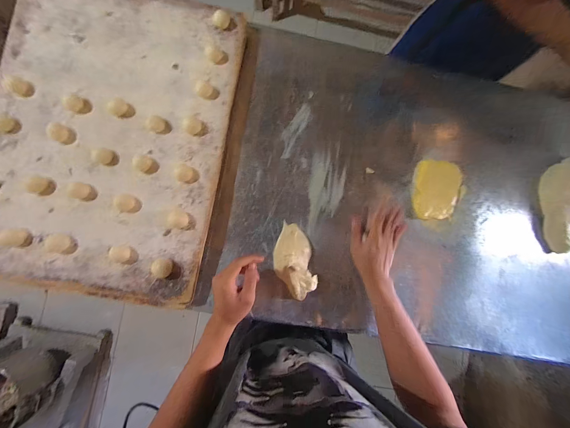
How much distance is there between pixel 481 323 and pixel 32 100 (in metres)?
1.024

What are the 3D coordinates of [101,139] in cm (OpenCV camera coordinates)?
(-35.2, -14.4, 46.1)

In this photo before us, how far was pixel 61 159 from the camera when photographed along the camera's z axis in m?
0.455

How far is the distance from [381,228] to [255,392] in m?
0.363

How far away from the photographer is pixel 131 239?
17.84 inches

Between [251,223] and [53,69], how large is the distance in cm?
48.6

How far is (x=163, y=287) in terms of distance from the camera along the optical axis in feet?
1.493

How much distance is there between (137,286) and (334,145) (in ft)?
1.637

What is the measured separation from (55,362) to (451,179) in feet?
5.636

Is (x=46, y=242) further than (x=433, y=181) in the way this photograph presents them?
No

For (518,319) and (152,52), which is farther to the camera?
(518,319)

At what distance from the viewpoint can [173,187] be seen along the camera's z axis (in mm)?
466

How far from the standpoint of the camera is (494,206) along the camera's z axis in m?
0.551

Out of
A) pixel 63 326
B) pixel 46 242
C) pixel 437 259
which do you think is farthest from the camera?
pixel 63 326

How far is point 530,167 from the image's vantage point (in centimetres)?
59.7

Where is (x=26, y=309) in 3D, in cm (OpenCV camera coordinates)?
(-135.6, 50.2, 125.7)

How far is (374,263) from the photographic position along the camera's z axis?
0.480 m

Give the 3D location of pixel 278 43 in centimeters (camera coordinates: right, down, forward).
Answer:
(-1.6, -38.0, 53.5)

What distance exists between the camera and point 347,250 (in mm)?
527

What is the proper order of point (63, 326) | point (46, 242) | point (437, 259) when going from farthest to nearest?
point (63, 326), point (437, 259), point (46, 242)

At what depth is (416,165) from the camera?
0.543m

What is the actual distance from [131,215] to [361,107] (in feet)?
1.768

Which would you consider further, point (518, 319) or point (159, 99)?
point (518, 319)
